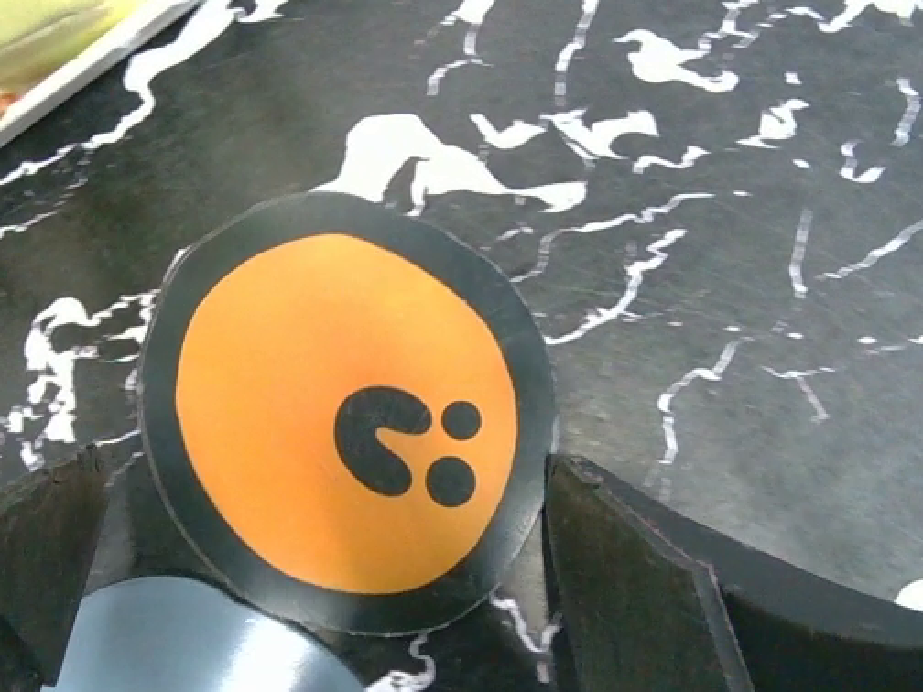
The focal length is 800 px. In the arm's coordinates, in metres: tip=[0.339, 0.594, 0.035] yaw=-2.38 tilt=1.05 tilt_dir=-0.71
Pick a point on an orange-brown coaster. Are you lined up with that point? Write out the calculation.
Orange-brown coaster: at (345, 374)
Going straight down, the gripper lands at: (327, 473)
Error right in the image: about 0.004 m
Error up in the image: about 0.020 m
Image right, in the arm's axes = (cos(yaw), sin(yaw)) = (cos(-2.38), sin(-2.38)) = (-0.724, -0.690)
Image up, in the arm's axes = (-sin(yaw), cos(yaw)) = (0.690, -0.724)
Move = error right * image right + error up * image up = 0.004 * (-0.724, -0.690) + 0.020 * (0.690, -0.724) = (0.011, -0.017) m
New position = tip + move = (0.339, 0.594) + (0.011, -0.017) = (0.350, 0.577) m
Length of the move = sqrt(0.011^2 + (-0.017)^2) = 0.02025 m
Lined up (within 0.02 m)? 0.02025 >= 0.02, so no
